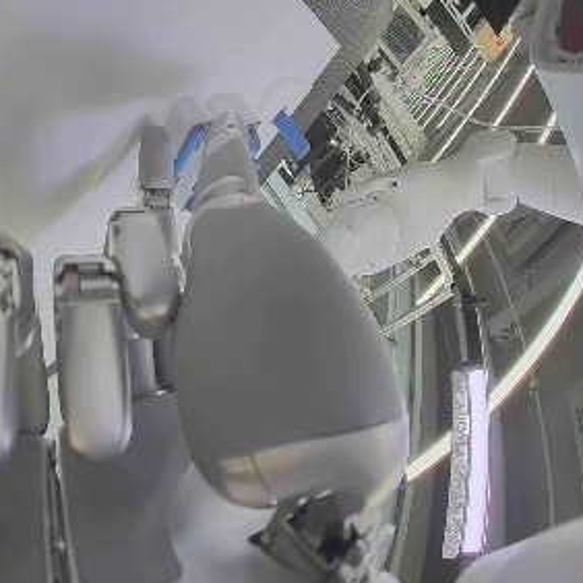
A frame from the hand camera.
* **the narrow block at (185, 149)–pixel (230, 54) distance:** 5cm
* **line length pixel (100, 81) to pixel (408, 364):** 298cm
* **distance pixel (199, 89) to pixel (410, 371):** 292cm
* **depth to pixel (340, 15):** 23cm
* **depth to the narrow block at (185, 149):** 13cm
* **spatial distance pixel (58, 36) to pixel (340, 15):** 27cm
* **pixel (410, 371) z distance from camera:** 268cm
